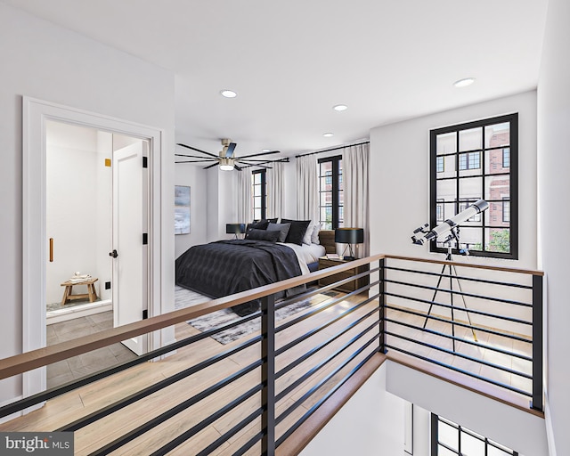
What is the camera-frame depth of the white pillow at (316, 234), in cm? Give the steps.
Edges: (319, 222), (315, 244)
Actual span across the line of sight ≈ 42.5 cm
Apparent span = √((319 − 315)² + (244 − 222)²) = 22 px
Focal length ≈ 290 px
Depth = focal length × actual span ÷ apparent span = 290 × 42.5 ÷ 22 = 560.2 cm
